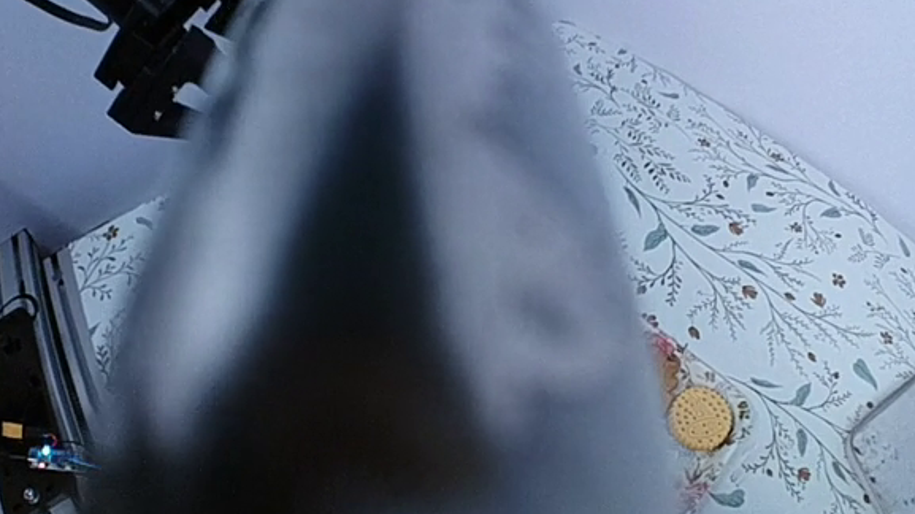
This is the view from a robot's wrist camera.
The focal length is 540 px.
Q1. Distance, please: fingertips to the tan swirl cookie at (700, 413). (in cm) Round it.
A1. 30cm

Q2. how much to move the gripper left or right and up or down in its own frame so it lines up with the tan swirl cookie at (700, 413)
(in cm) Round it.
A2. right: 17cm, then down: 18cm

